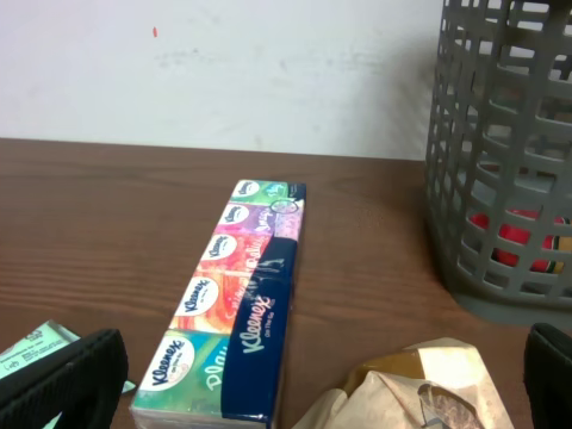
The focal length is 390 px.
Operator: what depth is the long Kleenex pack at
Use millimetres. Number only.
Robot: 209
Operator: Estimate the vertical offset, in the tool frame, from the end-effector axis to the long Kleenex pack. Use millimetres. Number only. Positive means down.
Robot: 102
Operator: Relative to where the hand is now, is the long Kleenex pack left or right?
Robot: left
